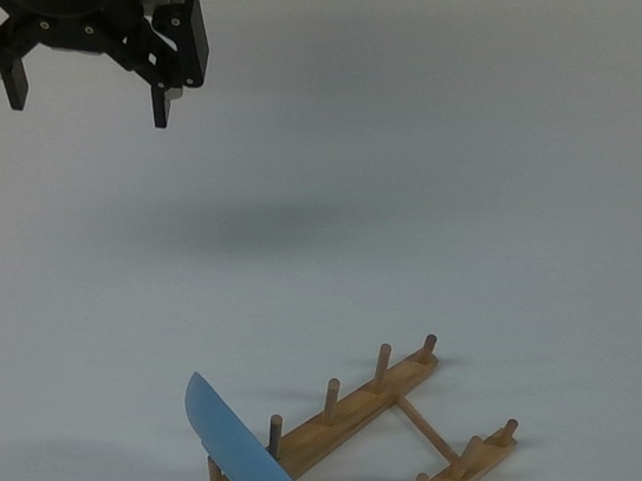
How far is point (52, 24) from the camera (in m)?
0.60
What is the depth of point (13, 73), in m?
0.66
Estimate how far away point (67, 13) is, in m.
0.56
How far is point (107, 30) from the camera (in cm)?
60.3
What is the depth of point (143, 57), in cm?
62.3
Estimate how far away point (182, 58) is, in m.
0.62
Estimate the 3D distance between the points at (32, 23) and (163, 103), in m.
0.10
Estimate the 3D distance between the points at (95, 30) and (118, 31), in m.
0.02
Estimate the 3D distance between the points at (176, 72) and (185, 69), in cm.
1.3
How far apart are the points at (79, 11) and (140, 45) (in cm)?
6.6
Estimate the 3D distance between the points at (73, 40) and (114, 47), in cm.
2.6
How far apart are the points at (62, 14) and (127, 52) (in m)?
0.06
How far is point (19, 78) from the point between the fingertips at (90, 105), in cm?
4.7
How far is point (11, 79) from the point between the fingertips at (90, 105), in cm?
5.4
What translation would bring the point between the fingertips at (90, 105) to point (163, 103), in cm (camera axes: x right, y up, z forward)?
5.0, -0.4, -2.0
